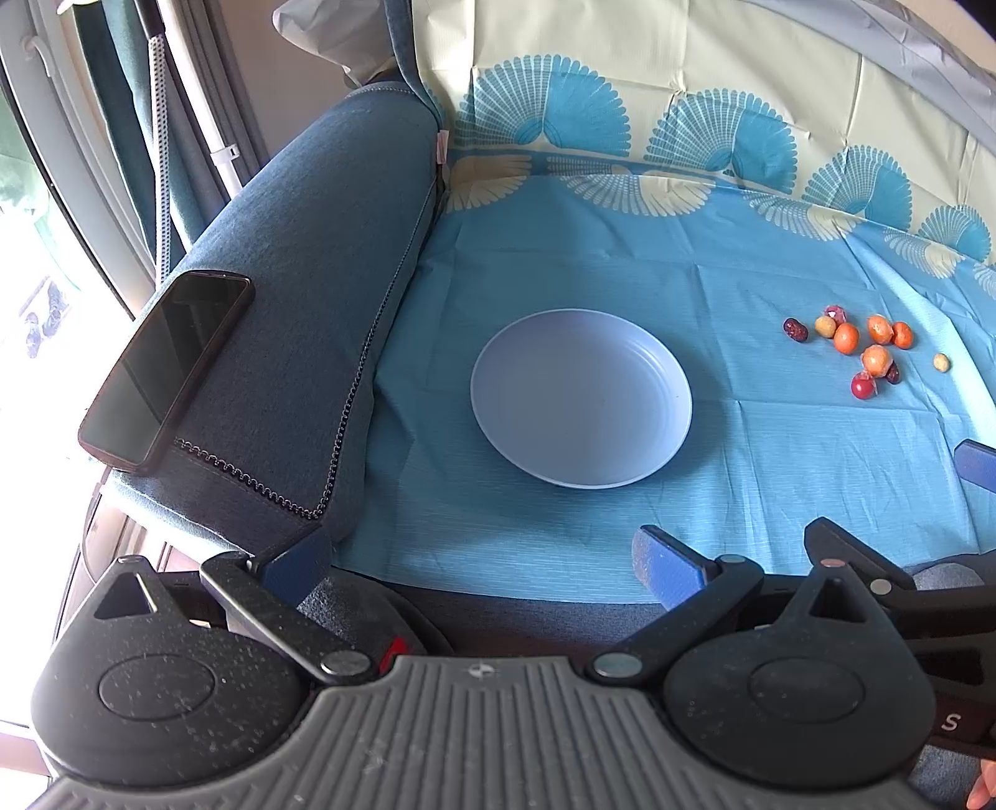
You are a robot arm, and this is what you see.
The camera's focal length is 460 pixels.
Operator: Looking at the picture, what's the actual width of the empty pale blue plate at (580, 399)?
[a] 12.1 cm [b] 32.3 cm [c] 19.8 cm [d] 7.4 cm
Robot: c
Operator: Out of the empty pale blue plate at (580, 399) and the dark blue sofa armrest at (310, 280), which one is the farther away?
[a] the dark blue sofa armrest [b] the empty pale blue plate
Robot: b
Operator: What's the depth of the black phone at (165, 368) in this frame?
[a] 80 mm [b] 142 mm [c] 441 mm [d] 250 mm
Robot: d
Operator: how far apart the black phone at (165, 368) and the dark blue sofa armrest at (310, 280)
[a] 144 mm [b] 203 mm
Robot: a
